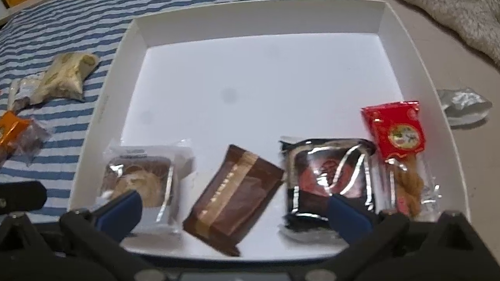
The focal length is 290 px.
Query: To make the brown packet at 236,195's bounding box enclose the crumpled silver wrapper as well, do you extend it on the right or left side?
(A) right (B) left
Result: A
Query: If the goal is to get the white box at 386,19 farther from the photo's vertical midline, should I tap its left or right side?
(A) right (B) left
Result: B
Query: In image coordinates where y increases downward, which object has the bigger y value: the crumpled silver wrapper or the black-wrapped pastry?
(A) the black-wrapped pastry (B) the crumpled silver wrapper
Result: A
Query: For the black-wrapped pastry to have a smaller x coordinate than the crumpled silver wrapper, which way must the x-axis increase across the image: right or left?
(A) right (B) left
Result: A
